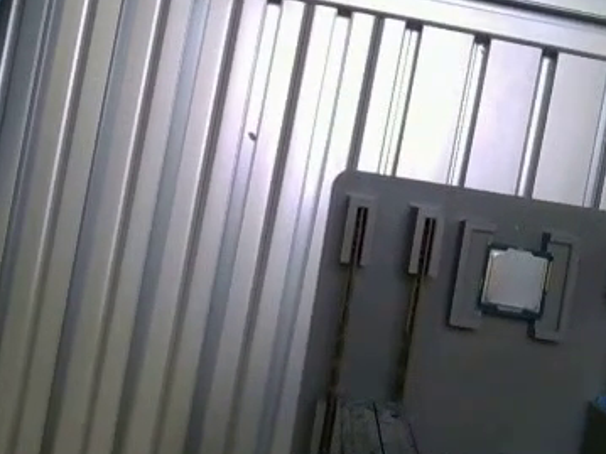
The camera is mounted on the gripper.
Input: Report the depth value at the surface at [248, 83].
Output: ~37.0 cm.
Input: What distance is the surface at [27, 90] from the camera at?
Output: ~37.0 cm.
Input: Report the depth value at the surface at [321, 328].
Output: ~36.8 cm.
